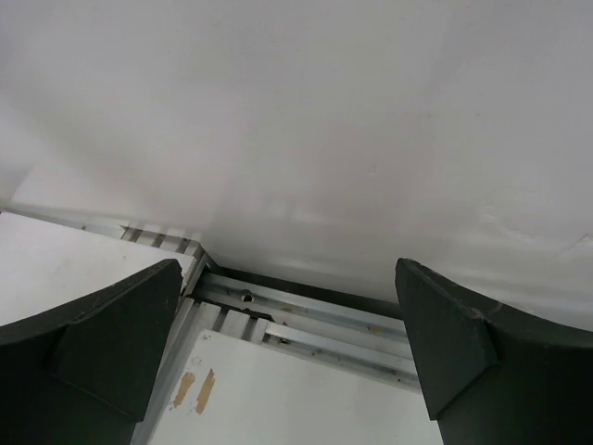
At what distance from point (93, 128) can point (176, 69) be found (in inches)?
4.09

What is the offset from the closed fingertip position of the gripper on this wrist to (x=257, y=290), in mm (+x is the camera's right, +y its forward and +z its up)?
(-36, 214, -47)

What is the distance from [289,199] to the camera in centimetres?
25.1

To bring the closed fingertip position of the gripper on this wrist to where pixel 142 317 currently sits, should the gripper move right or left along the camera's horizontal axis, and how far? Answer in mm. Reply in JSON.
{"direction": "left", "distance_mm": 45}

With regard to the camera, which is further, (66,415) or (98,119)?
(98,119)

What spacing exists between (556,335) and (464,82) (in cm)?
10.7

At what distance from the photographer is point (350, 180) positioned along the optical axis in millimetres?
214

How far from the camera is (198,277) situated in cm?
36.1

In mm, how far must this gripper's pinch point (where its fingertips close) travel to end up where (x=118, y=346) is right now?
68

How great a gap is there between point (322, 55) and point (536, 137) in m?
0.10

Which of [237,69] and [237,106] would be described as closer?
[237,69]

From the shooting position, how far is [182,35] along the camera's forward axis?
16.0 centimetres

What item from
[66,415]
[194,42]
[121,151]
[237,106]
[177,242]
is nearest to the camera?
[66,415]

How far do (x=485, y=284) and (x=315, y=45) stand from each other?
0.716 ft

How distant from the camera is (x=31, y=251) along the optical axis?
38.3 cm

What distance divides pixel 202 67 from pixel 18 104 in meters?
0.16

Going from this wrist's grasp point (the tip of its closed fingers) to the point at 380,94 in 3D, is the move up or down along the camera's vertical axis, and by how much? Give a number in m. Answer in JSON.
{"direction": "up", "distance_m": 0.074}

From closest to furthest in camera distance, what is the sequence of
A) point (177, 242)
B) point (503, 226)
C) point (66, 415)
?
point (66, 415)
point (503, 226)
point (177, 242)

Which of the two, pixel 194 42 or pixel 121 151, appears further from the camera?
pixel 121 151

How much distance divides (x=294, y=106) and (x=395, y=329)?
0.22 metres

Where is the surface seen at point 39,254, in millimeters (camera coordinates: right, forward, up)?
(-275, 379, -28)

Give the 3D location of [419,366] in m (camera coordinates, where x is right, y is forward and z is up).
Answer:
(0.041, 0.124, -0.048)

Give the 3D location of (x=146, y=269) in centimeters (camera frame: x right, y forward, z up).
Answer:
(-5.6, 13.2, -1.5)

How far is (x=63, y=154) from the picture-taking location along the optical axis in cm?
28.6

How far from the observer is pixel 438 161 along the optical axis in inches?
7.15

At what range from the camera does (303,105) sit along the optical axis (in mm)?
175

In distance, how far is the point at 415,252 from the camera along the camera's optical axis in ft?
0.87
